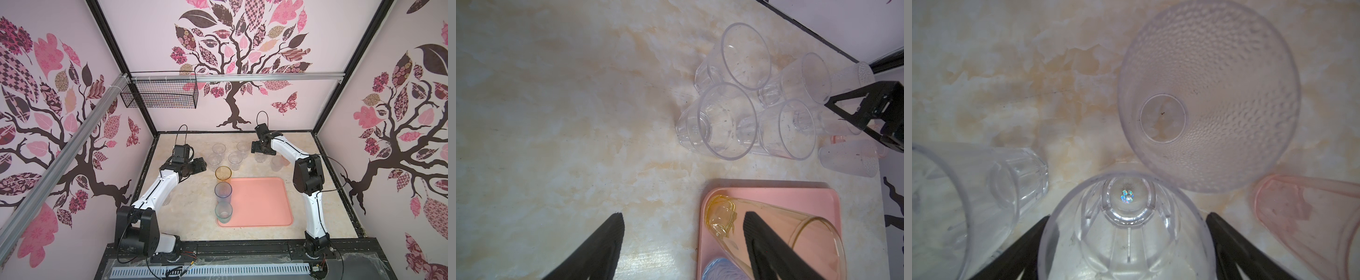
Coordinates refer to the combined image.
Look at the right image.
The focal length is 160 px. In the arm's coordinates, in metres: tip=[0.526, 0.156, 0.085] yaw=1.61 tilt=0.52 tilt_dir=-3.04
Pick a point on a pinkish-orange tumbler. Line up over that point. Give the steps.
Pinkish-orange tumbler: at (1309, 218)
Where the gripper would land: (1130, 189)
Gap right in the image ≈ 0.123 m
Gap up in the image ≈ -0.004 m
Image right, in the arm's axes = (cos(yaw), sin(yaw)) = (cos(1.61), sin(1.61)) = (-0.039, 0.999)
Image up, in the arm's axes = (-sin(yaw), cos(yaw)) = (-0.999, -0.039)
Move = gap right × image right + gap up × image up = 0.123 × (-0.039, 0.999) + (-0.004) × (-0.999, -0.039) = (-0.001, 0.123) m
Goal = tip + move = (0.526, 0.156) + (-0.001, 0.123) = (0.525, 0.279) m
Distance to move = √((-0.001)² + 0.123²) = 0.123 m
Lined up to begin with (within 0.02 m)? 0.123 ≥ 0.02, so no
